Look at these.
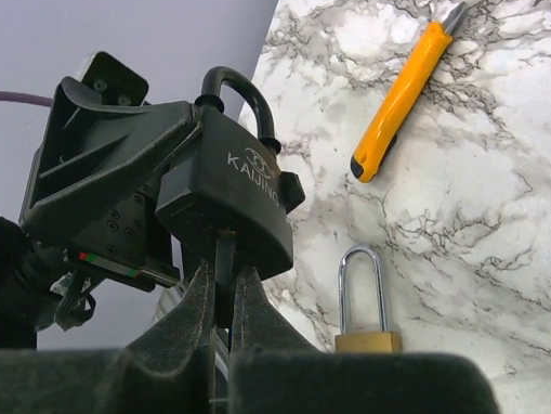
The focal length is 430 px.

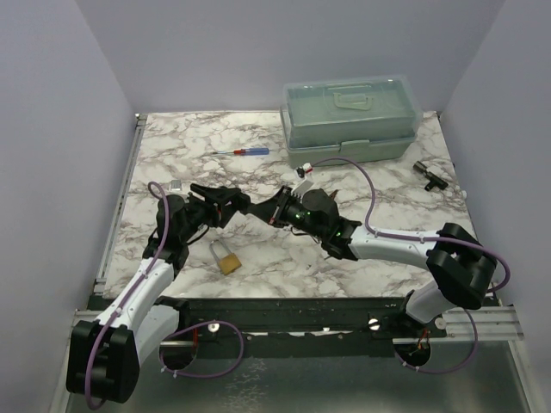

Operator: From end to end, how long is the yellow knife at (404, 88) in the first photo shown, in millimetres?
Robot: roughly 142 mm
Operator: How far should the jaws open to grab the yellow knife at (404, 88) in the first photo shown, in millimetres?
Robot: roughly 22 mm
